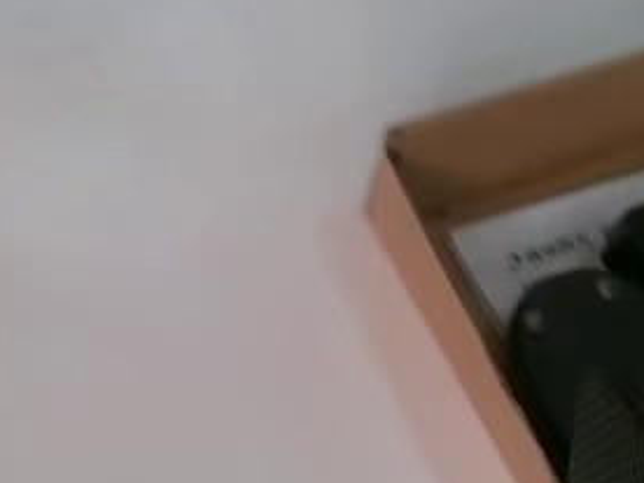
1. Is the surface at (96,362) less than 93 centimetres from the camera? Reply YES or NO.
YES
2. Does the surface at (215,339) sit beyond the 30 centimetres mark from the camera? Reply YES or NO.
YES
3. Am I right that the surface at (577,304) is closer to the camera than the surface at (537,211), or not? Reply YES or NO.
YES
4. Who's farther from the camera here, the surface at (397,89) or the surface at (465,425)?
surface at (397,89)
